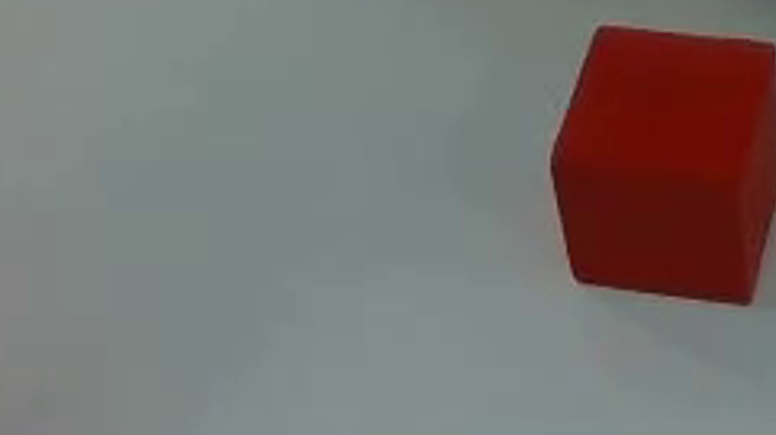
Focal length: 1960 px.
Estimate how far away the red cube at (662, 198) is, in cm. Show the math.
Physical size ≈ 6.5 cm
Edge pixels: (651, 293), (683, 37)
Size in pixels = √((683 - 651)² + (293 - 37)²) = 258 px
Depth = focal length × physical size / size in pixels = 1960 × 6.5 / 258 = 49.4 cm
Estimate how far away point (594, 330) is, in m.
0.500
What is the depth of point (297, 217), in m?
0.538
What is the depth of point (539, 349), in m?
0.498
